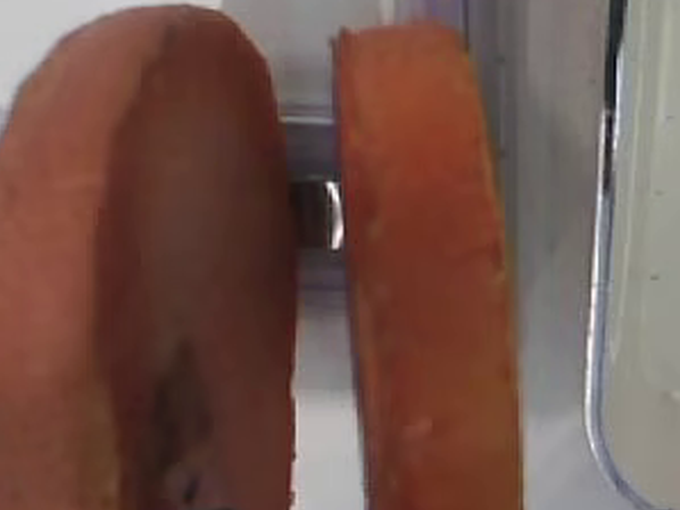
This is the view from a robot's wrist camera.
### Depth comparison between pixel (183,358) and pixel (305,124): which is farther?
pixel (305,124)

### Depth comparison between pixel (253,454) and pixel (180,201): which is farther?
pixel (253,454)

### Depth comparison between pixel (123,483) and pixel (233,258): which is farther?
pixel (233,258)

### Tell me how far into the scene pixel (485,308) sits, measured from the camera. Use metres. Just the number.
0.112

### Give me the direct distance from pixel (253,454) to pixel (180,201). Use metres. Just the number.
0.046

### Estimate the real-world distance between pixel (233,258) and pixel (485,308). Use metres. Just the number.
0.056

